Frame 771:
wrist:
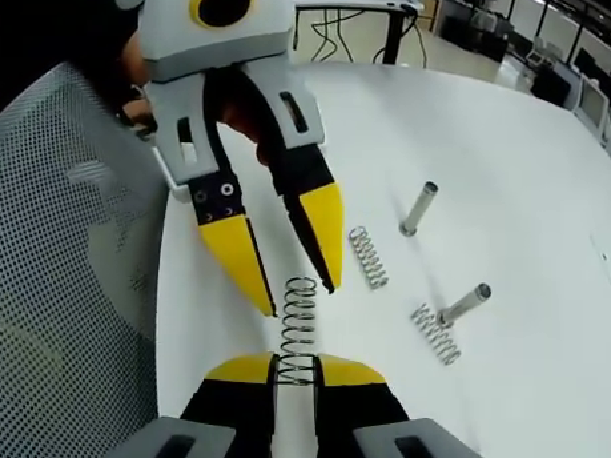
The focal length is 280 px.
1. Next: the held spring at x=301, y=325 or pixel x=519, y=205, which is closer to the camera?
The held spring at x=301, y=325.
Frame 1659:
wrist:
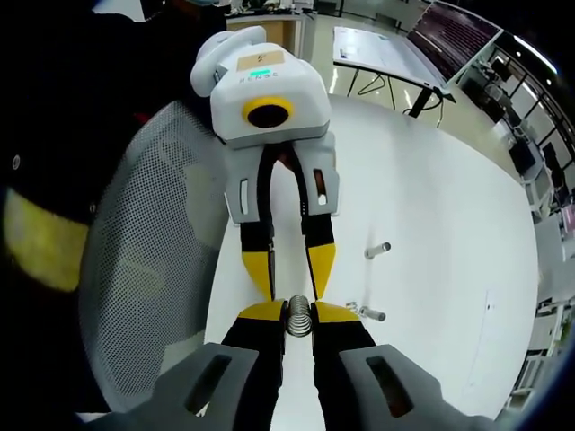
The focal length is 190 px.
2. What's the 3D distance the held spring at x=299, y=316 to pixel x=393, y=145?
39.4 cm.
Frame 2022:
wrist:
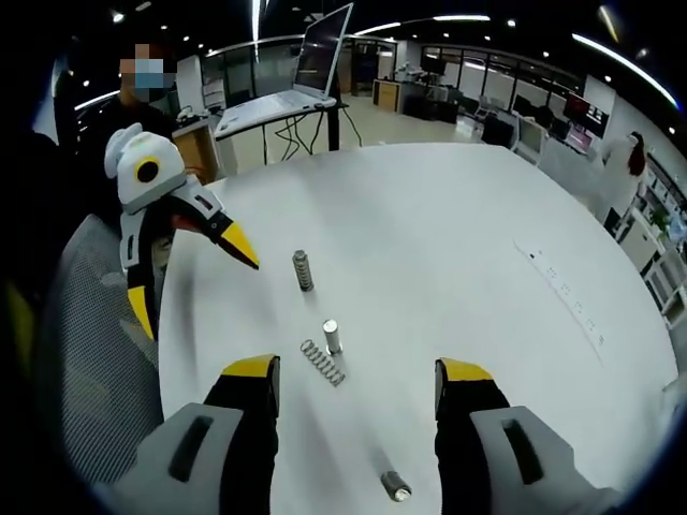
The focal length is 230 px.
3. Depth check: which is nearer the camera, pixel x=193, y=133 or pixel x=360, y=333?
Pixel x=360, y=333.
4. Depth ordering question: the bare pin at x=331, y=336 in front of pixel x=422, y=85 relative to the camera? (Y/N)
Y.
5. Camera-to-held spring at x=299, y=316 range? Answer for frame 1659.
10.1 cm.
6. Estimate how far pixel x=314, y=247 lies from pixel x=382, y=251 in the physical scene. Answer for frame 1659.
13.2 cm.
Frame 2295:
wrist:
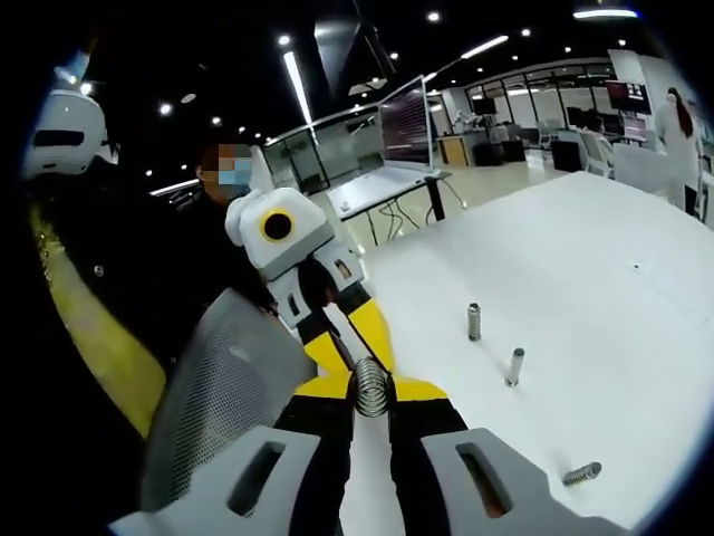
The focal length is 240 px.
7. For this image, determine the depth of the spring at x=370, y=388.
11.0 cm.
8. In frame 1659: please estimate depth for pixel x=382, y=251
22.5 cm.
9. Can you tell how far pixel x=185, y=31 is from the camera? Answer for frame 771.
9.2 cm.
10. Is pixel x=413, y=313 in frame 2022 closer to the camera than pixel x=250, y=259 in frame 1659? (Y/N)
N.
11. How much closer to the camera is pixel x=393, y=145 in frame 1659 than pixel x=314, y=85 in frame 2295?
338.7 cm.
